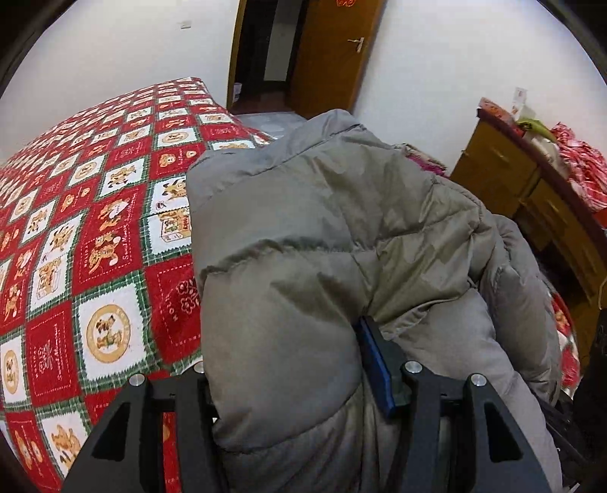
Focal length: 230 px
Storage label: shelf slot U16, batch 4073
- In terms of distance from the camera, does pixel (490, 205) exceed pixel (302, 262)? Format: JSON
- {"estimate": true}
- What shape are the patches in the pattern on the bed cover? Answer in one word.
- Square
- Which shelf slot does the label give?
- Slot U16
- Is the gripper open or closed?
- It looks open
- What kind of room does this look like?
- A bedroom
